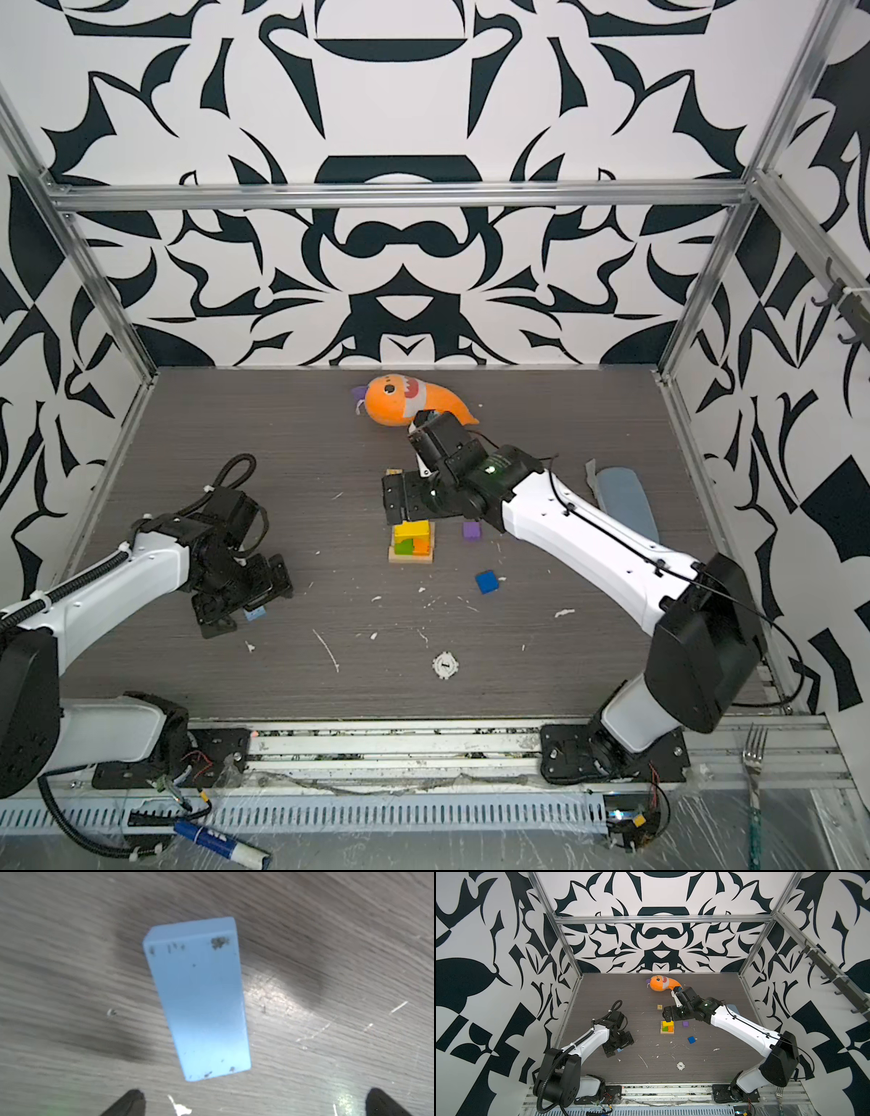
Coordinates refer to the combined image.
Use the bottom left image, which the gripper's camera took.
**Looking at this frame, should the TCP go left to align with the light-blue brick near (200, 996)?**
Yep

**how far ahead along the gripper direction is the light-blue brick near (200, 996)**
7 mm

